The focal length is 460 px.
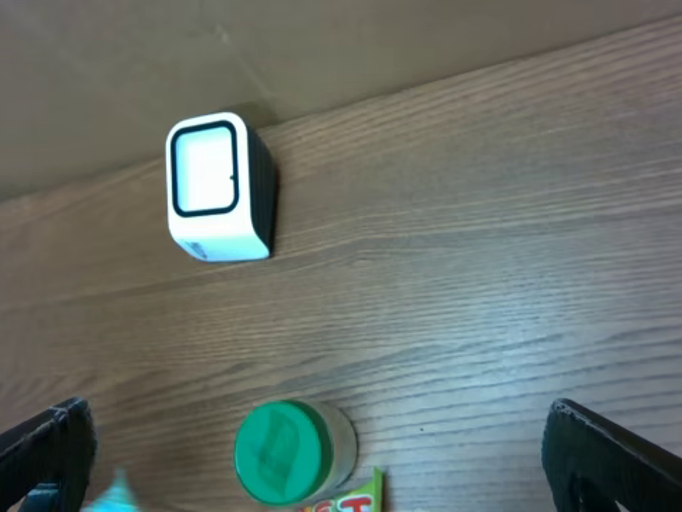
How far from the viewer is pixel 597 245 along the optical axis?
36.2 centimetres

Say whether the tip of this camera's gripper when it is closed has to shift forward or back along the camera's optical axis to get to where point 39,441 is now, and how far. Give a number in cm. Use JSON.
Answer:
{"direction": "back", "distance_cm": 2.0}

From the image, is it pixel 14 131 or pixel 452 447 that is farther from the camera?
pixel 14 131

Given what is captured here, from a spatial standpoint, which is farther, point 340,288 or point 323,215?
point 323,215

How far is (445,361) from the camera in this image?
14.59 inches

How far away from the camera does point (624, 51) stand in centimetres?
40.2

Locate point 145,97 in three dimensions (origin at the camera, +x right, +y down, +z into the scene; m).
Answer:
(-0.200, -0.162, 0.460)

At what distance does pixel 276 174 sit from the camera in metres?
0.48

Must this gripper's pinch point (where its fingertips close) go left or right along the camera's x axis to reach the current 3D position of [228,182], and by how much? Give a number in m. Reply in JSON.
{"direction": "left", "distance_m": 0.096}

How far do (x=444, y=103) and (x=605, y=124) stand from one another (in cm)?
13.7

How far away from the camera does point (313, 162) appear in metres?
0.47

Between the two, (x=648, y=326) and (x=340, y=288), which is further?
(x=340, y=288)

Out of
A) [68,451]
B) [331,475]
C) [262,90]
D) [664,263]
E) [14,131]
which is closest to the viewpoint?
[68,451]

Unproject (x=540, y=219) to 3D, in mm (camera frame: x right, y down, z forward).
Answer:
(161, -29, 381)

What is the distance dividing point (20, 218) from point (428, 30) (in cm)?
56.6

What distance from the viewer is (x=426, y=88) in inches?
17.87

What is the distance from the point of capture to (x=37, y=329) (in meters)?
0.53

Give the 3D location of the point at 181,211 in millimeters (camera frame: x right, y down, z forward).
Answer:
(-149, -42, 421)

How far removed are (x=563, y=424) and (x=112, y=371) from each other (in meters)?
0.48

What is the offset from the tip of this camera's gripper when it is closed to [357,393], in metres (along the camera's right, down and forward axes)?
(0.018, 0.079, 0.290)

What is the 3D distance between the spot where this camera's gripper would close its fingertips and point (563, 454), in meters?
0.05

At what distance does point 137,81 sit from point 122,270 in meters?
0.21

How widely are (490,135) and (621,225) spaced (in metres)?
0.13

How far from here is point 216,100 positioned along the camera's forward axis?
470 mm

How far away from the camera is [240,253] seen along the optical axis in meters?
0.45

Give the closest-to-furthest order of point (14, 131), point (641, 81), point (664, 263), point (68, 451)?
point (68, 451)
point (664, 263)
point (641, 81)
point (14, 131)

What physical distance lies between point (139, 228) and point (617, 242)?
0.47 m
